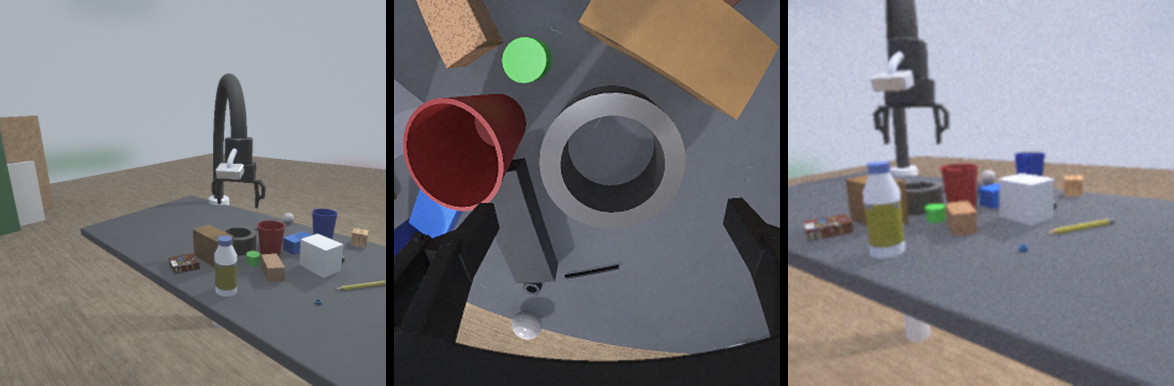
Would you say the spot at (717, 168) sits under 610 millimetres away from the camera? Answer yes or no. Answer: Yes.
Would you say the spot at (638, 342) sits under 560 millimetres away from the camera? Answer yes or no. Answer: Yes.
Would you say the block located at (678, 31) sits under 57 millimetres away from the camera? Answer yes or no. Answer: No.
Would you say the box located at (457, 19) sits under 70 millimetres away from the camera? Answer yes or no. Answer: No.
